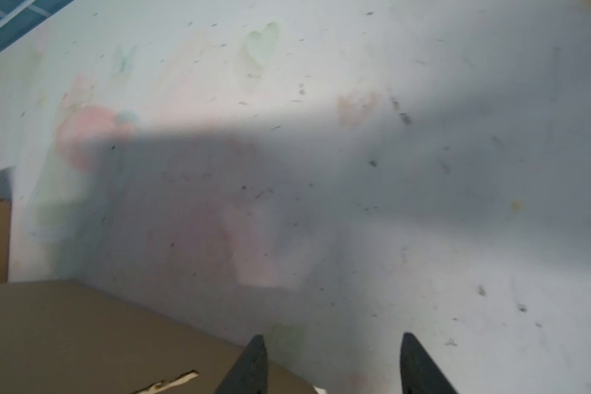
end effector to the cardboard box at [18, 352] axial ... 1.5 in
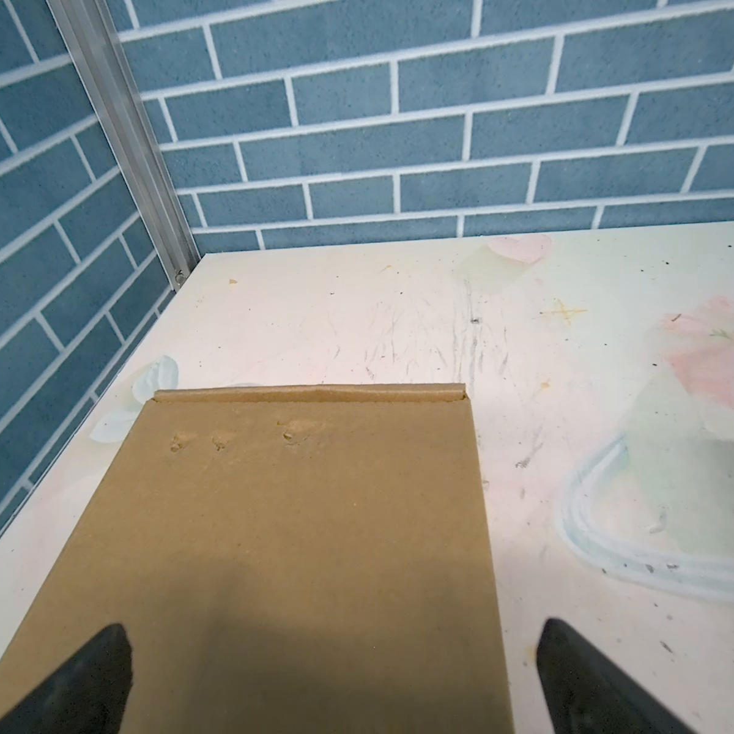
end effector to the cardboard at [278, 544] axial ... 2.0 in
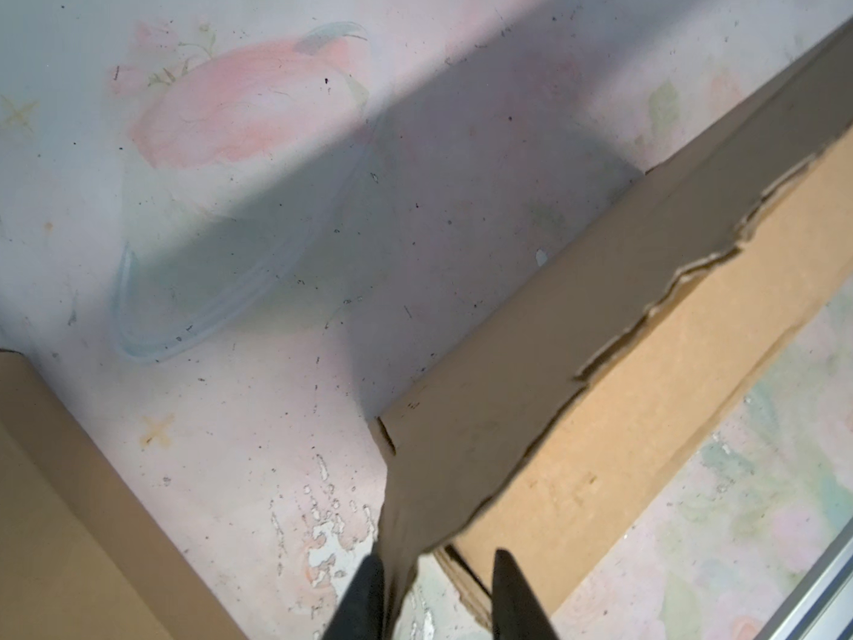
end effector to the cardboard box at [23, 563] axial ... 2.9 in
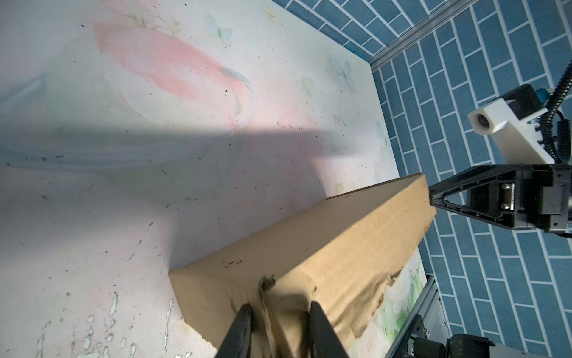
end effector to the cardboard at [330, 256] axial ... 1.0 in
